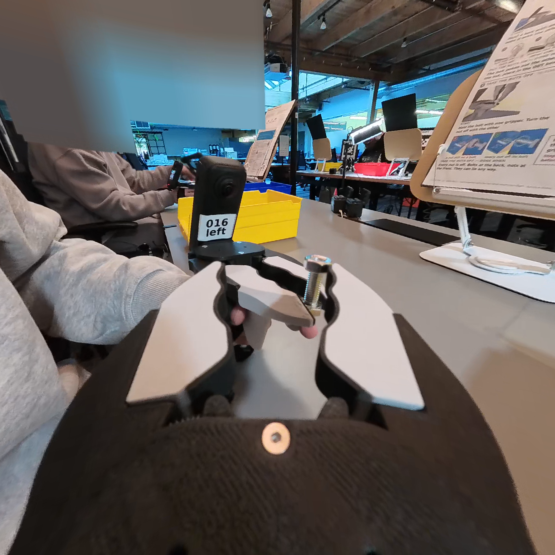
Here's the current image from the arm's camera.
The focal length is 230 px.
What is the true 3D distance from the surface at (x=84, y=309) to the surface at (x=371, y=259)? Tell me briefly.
~49.7 centimeters
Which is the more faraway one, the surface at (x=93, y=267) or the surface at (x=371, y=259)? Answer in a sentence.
The surface at (x=371, y=259) is the farther one.
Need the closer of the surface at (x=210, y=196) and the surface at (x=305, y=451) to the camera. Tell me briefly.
Closer: the surface at (x=305, y=451)
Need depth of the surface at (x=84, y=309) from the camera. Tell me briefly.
Somewhere near 27.6 centimeters.
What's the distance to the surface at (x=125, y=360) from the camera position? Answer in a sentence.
Its depth is about 7.1 centimeters.
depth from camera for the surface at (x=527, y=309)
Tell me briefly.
About 33.6 centimeters from the camera.
